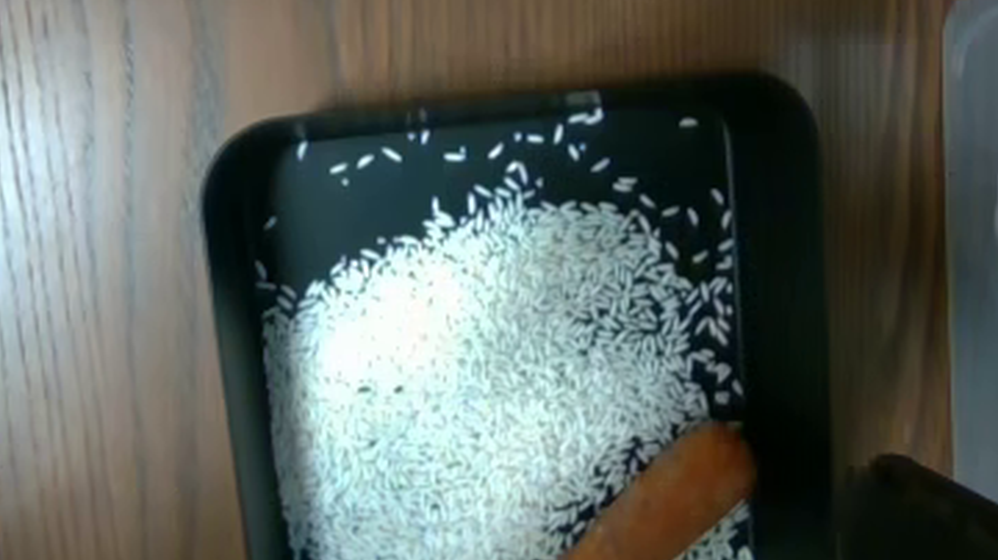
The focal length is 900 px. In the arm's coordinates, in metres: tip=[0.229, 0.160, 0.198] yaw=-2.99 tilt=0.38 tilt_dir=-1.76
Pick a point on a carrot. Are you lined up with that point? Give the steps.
Carrot: pixel (694, 480)
Where the gripper would land: (324, 227)
Offset right in the image ≈ 0.123 m
Offset up in the image ≈ -0.084 m
Image right, in the arm's axes = (cos(yaw), sin(yaw)) = (cos(-2.99), sin(-2.99)) = (-0.989, -0.151)
Image up, in the arm's axes = (-sin(yaw), cos(yaw)) = (0.151, -0.989)
Move = offset right × image right + offset up × image up = 0.123 × (-0.989, -0.151) + (-0.084) × (0.151, -0.989) = (-0.134, 0.065) m
New position = tip + move = (0.229, 0.160) + (-0.134, 0.065) = (0.095, 0.225) m
Distance to move = √((-0.134)² + 0.065²) = 0.149 m
Lined up (within 0.02 m)? 0.149 ≥ 0.02, so no
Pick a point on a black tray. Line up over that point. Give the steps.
Black tray: pixel (749, 145)
Where the gripper would land: (324, 227)
Offset right in the image ≈ 0.143 m
Offset up in the image ≈ 0.028 m
Image right, in the arm's axes = (cos(yaw), sin(yaw)) = (cos(-2.99), sin(-2.99)) = (-0.989, -0.151)
Image up, in the arm's axes = (-sin(yaw), cos(yaw)) = (0.151, -0.989)
Move = offset right × image right + offset up × image up = 0.143 × (-0.989, -0.151) + 0.028 × (0.151, -0.989) = (-0.137, -0.049) m
New position = tip + move = (0.229, 0.160) + (-0.137, -0.049) = (0.092, 0.111) m
Distance to move = √((-0.137)² + (-0.049)²) = 0.145 m
Already lined up (within 0.02 m)? 0.145 ≥ 0.02, so no
